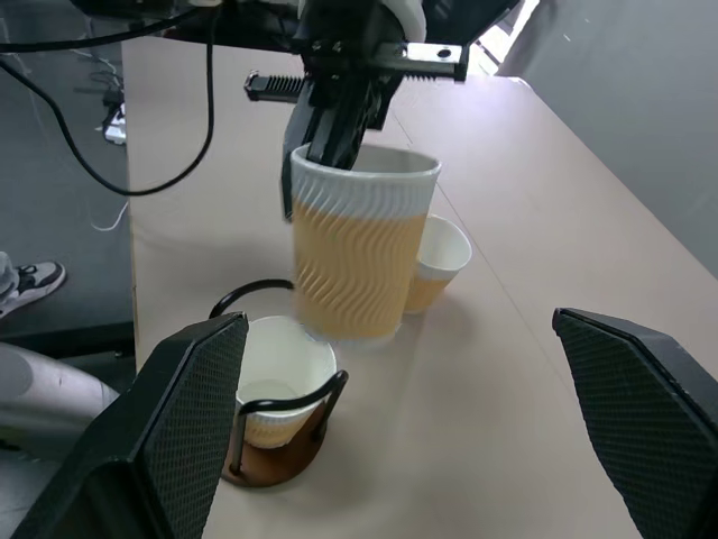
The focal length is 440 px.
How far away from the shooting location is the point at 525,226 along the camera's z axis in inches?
24.73

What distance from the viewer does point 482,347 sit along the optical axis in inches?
18.45

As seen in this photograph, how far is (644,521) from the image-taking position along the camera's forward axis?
0.235 ft

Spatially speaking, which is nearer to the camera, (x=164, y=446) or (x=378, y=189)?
(x=164, y=446)

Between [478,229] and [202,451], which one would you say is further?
[478,229]

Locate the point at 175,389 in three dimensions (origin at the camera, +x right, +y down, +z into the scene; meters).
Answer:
(-0.027, 0.018, 0.067)

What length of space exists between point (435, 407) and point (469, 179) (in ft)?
1.256

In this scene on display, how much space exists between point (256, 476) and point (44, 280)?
1094mm

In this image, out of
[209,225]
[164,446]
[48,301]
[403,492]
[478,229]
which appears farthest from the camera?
[48,301]

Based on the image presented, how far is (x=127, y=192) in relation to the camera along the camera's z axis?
0.468 metres

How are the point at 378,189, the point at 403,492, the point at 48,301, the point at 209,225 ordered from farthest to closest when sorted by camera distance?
the point at 48,301, the point at 209,225, the point at 403,492, the point at 378,189

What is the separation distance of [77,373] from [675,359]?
57.1cm

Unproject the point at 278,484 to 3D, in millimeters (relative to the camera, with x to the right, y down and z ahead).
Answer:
(-55, 161, 330)

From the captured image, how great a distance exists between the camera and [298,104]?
217mm

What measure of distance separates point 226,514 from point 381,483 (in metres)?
0.121

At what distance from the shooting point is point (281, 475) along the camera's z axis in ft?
1.079

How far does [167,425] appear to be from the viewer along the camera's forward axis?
0.063 meters

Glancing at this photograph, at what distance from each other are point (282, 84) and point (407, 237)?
111 mm

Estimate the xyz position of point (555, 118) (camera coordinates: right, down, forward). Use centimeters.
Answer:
(41.5, -30.9, 89.4)

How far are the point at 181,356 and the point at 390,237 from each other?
0.413 ft

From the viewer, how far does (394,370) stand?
0.421m

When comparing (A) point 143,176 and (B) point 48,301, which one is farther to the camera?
(B) point 48,301

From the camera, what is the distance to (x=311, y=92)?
214 mm
